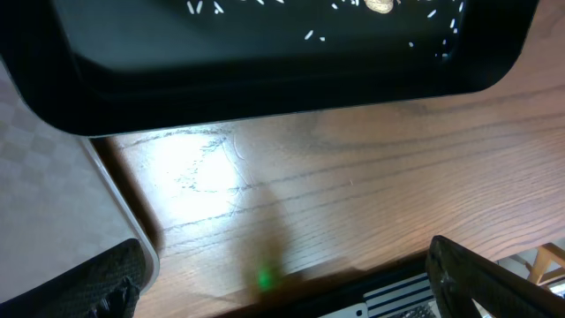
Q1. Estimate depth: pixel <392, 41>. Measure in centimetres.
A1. 19.5 centimetres

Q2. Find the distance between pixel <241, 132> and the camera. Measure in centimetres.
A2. 20.8 centimetres

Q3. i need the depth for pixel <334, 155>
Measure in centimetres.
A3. 23.3 centimetres

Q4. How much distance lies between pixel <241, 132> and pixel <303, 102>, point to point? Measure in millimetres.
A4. 55 millimetres

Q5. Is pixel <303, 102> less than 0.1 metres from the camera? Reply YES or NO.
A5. NO

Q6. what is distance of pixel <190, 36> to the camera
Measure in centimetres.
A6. 16.9 centimetres

